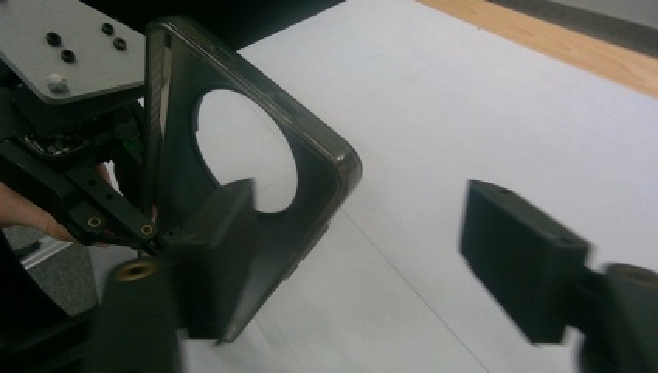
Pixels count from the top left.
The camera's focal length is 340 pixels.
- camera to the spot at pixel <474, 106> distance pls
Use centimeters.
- About 34.3cm
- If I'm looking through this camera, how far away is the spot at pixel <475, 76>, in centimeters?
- About 37.1cm
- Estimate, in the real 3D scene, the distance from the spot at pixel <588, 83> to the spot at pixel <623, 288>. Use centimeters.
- About 37.2cm
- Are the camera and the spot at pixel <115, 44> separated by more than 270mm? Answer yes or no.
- No
